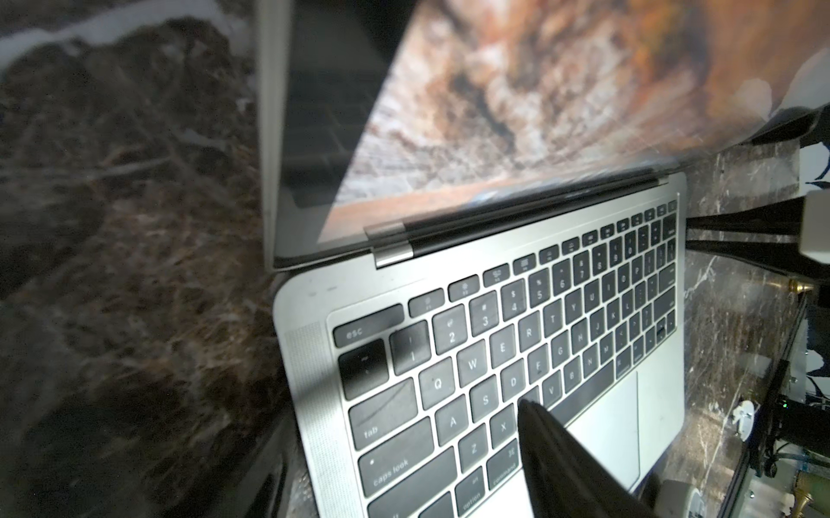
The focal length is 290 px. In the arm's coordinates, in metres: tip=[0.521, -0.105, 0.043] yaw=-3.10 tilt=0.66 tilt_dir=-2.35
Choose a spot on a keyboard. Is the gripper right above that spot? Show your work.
Keyboard: at (540, 328)
Going straight down, the gripper lands at: (392, 399)
Error right in the image ~ 0.087 m
Error up in the image ~ 0.011 m
Image right, in the arm's axes = (cos(yaw), sin(yaw)) = (cos(-3.10), sin(-3.10)) = (-0.999, -0.042)
Image up, in the arm's axes = (-sin(yaw), cos(yaw)) = (0.042, -0.999)
Move = error right * image right + error up * image up = 0.087 * (-0.999, -0.042) + 0.011 * (0.042, -0.999) = (-0.086, -0.015) m
Target = tip + move = (0.521, -0.105) + (-0.086, -0.015) = (0.435, -0.120) m
Length of the move = sqrt((-0.086)**2 + (-0.015)**2) = 0.087 m
Lined up (within 0.02 m)? 0.087 >= 0.02, so no
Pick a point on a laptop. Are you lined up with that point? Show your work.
Laptop: at (477, 288)
Going straight down, the gripper lands at: (392, 399)
Error right in the image ~ 0.041 m
Error up in the image ~ 0.034 m
Image right, in the arm's axes = (cos(yaw), sin(yaw)) = (cos(-3.10), sin(-3.10)) = (-0.999, -0.042)
Image up, in the arm's axes = (-sin(yaw), cos(yaw)) = (0.042, -0.999)
Move = error right * image right + error up * image up = 0.041 * (-0.999, -0.042) + 0.034 * (0.042, -0.999) = (-0.040, -0.036) m
Target = tip + move = (0.521, -0.105) + (-0.040, -0.036) = (0.481, -0.141) m
Length of the move = sqrt((-0.040)**2 + (-0.036)**2) = 0.054 m
Lined up (within 0.02 m)? 0.054 >= 0.02, so no
